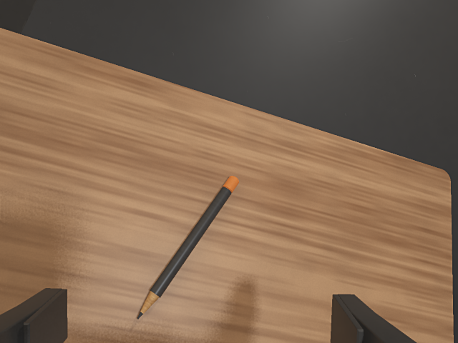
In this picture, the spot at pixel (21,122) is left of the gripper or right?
left
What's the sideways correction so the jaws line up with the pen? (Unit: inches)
0.5 left
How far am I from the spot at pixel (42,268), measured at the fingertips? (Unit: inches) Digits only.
5.0
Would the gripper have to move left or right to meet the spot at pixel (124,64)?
left
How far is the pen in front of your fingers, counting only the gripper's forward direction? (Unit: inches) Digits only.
3.9
